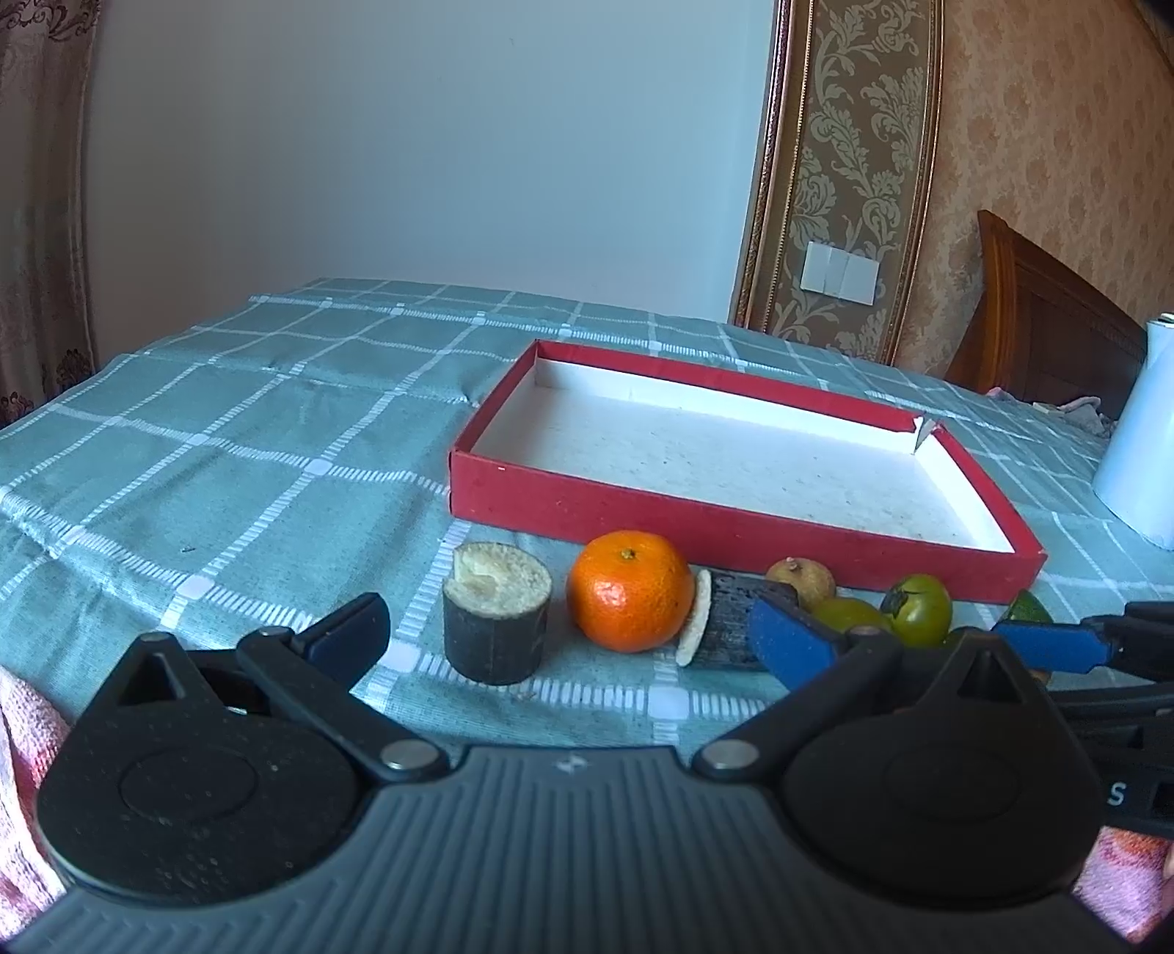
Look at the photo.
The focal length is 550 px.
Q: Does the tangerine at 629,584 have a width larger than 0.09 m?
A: no
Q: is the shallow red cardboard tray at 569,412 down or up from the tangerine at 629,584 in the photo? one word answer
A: up
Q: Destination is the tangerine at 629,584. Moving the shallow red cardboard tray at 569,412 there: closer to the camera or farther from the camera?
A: closer
